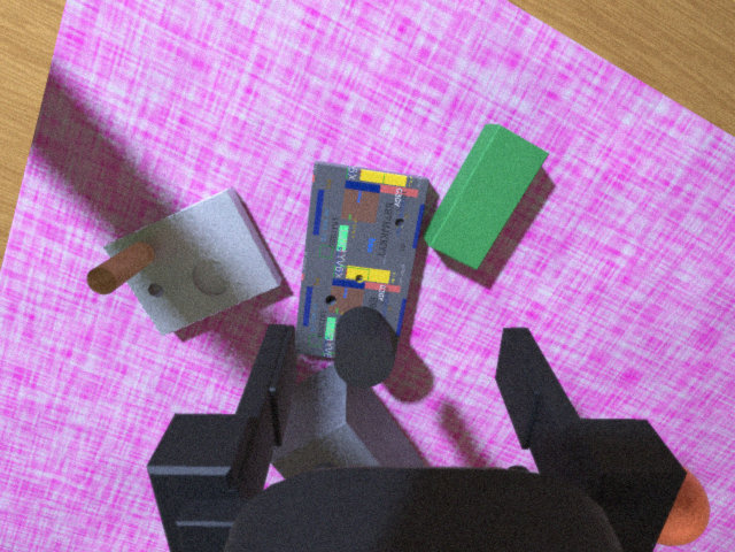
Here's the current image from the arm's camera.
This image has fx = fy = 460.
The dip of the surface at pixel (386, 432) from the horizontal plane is 90°.
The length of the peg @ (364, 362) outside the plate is 3.8cm.
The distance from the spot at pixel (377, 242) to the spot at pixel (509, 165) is 8.2cm.
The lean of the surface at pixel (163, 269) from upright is 90°.
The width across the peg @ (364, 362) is 3.2cm.
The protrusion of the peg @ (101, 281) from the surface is 4.6cm.
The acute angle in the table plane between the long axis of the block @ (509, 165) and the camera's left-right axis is 63°.
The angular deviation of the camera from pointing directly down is 20°.
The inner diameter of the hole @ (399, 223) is 0.5cm.
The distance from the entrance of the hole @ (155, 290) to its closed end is 0.6cm.
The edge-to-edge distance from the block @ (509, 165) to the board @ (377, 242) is 0.4cm.
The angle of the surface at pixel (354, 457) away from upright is 90°.
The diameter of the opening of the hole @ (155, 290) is 0.9cm.
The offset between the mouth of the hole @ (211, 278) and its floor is 0.4cm.
